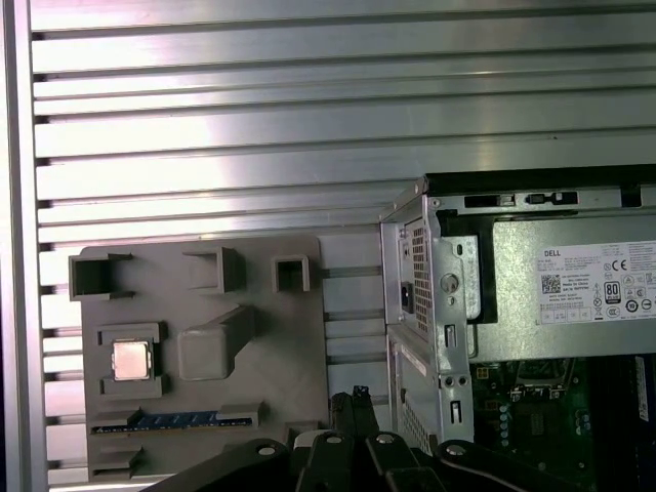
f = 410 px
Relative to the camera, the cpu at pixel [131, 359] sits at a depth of 0.353m.
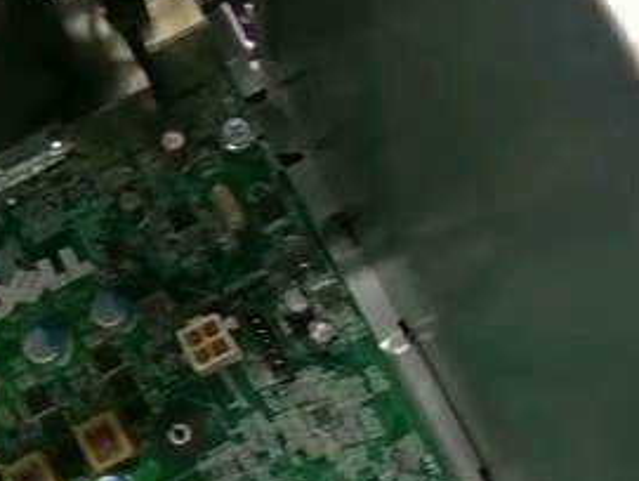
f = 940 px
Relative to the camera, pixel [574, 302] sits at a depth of 0.114m.
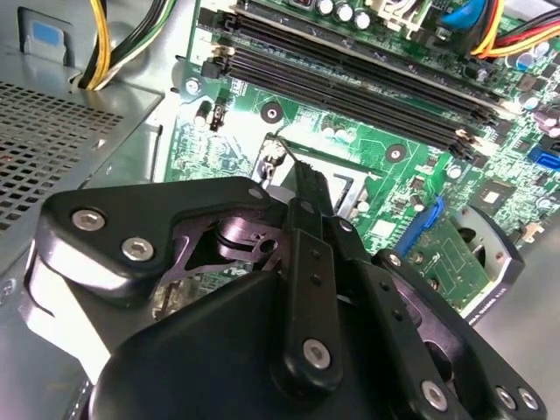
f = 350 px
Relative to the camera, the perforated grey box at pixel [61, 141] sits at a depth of 0.126m.
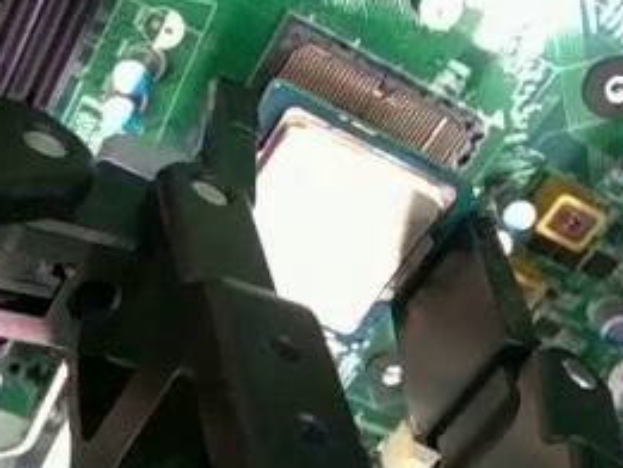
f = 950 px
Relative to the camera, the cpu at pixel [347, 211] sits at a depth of 0.149m.
